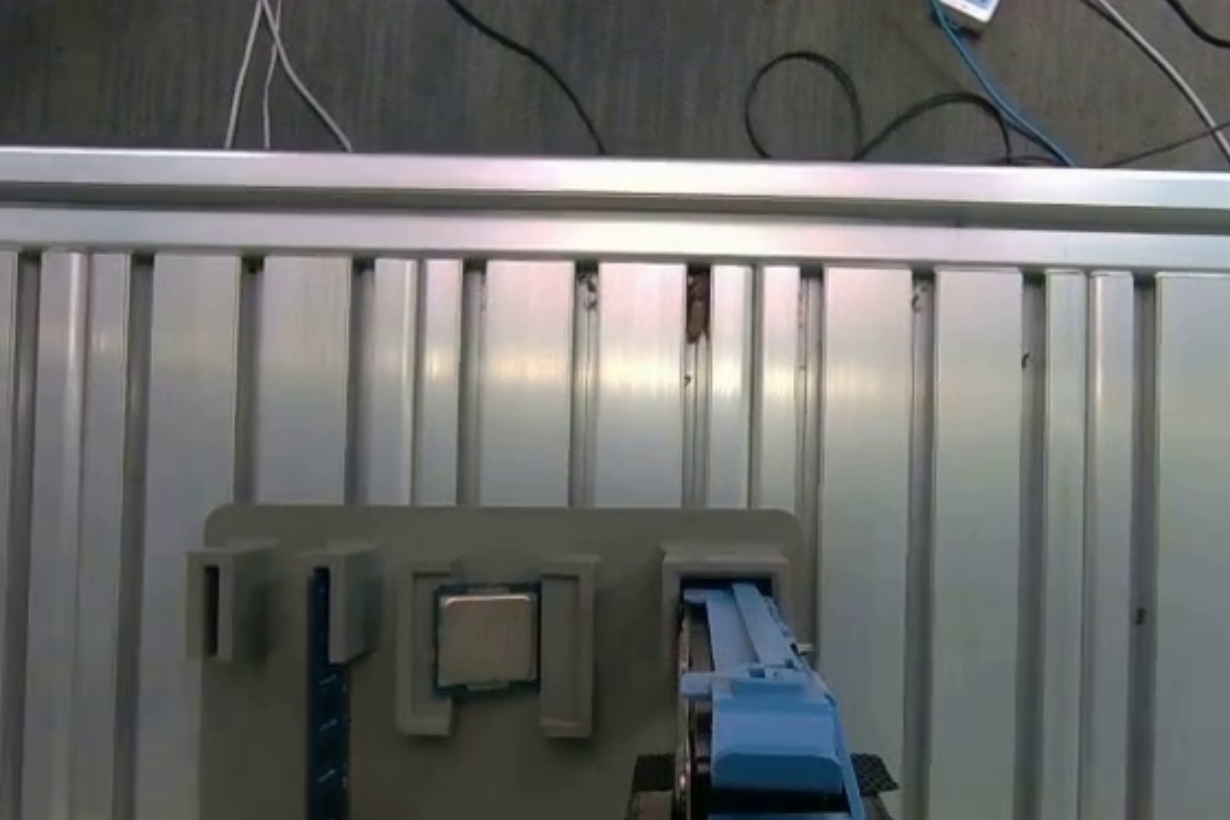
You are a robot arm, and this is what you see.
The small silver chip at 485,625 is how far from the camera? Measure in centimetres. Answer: I'd say 28.7 centimetres.
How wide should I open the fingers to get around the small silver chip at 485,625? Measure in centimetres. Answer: Something like 3.2 centimetres.
